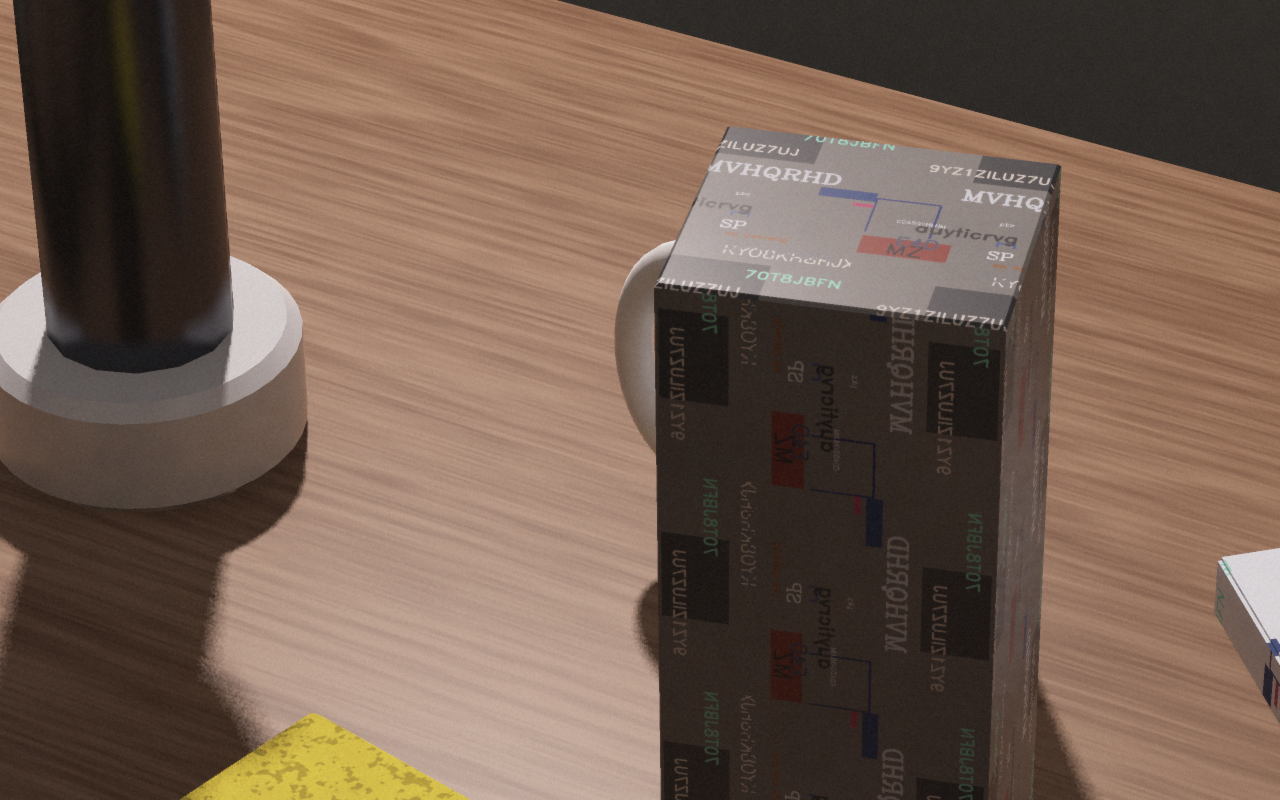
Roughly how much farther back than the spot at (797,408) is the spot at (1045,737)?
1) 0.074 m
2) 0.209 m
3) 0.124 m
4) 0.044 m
2
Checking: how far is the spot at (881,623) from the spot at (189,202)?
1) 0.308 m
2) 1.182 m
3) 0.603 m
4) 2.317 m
1
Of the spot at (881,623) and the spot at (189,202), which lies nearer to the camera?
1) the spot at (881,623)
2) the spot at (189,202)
1
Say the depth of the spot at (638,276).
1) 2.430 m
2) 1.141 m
2
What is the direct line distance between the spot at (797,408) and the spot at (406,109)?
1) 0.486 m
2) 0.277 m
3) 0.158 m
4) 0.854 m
1
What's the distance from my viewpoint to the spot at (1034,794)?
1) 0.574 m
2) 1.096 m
2
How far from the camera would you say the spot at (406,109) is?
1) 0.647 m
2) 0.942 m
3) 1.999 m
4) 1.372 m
4
